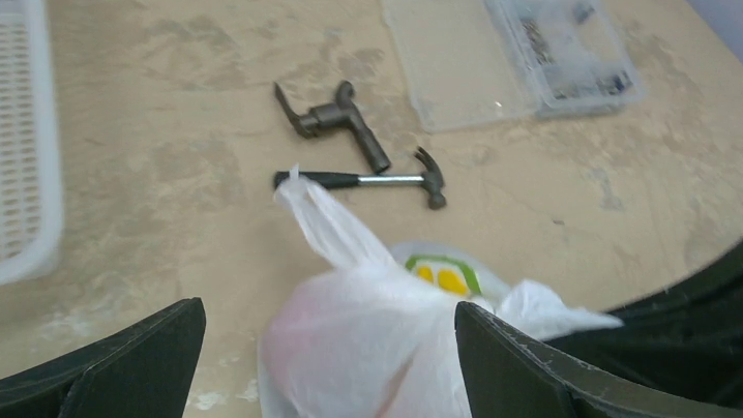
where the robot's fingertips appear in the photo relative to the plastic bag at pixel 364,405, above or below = above
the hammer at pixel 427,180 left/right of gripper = right
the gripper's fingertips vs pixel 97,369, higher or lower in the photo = higher
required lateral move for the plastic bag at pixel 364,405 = right
